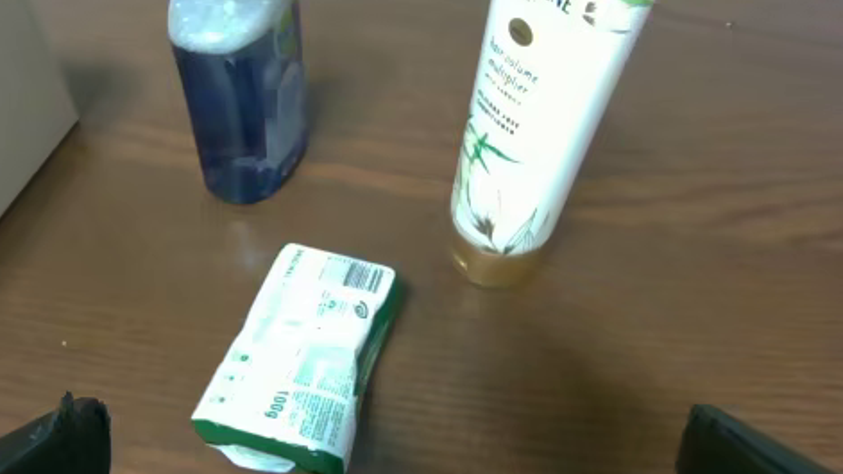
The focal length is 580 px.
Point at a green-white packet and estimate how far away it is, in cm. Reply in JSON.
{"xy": [278, 408], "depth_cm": 19.7}
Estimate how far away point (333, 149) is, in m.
0.339
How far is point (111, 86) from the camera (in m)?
0.366
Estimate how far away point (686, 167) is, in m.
0.346
